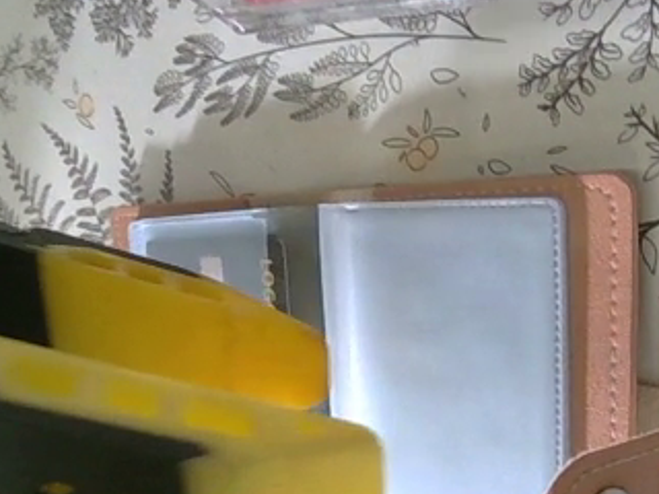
### please estimate depth for point (239, 95)
Around 22.0 cm.

### please estimate depth for point (336, 15)
Around 19.7 cm.

### please estimate depth for point (48, 464)
Around 8.5 cm.

### please estimate depth for point (414, 297)
Around 17.8 cm.

